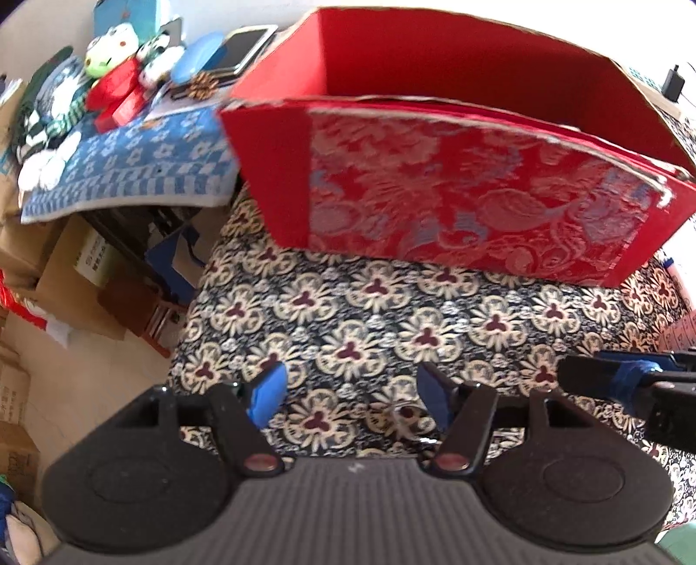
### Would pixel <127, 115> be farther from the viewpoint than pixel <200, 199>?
Yep.

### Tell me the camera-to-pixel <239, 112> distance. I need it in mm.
129

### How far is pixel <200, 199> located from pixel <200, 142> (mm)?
92

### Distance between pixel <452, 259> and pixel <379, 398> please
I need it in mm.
104

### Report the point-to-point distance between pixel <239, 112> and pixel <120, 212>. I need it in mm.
812

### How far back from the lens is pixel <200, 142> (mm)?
336

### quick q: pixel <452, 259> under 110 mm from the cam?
Nope.

